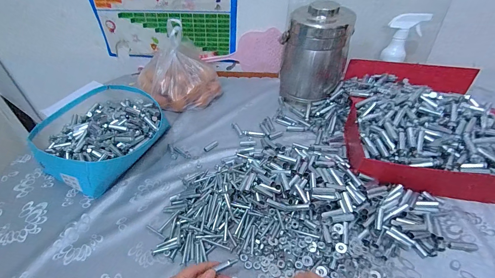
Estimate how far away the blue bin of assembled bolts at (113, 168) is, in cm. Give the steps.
Edge pixels: (54, 178), (142, 90)
Physical size: about 30.5 cm
Size in pixels = sqrt((142 - 54)^2 + (178 - 90)^2) = 124 px
Focal length: about 270 px
Distance from the camera = focal length * physical size / size in pixels = 270 * 30.5 / 124 = 66.4 cm
